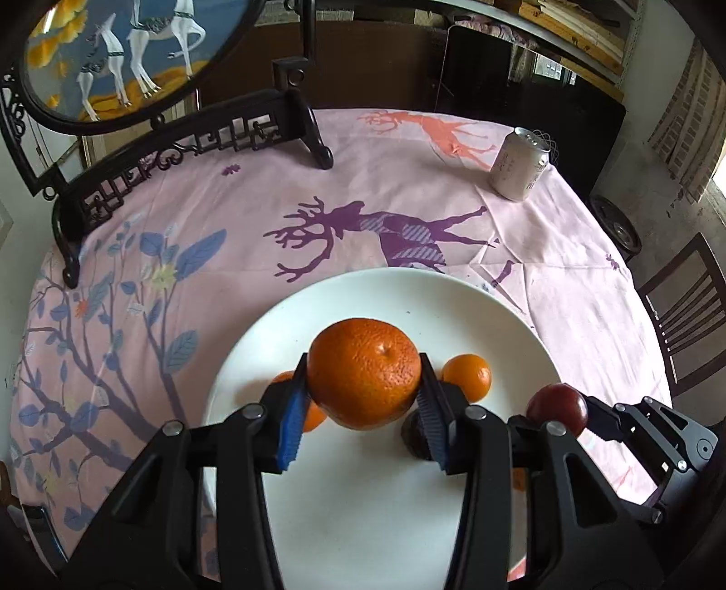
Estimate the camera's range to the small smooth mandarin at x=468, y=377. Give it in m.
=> Approximately 0.164 m.
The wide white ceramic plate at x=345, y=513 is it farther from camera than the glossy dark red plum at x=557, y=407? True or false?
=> True
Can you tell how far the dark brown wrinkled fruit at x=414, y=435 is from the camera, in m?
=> About 0.152 m from the camera.
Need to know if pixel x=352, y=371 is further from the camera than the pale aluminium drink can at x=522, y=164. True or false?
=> False
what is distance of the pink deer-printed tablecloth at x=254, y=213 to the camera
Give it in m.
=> Close to 0.268 m.
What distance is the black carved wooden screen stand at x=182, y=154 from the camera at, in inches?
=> Depth: 10.5 in.
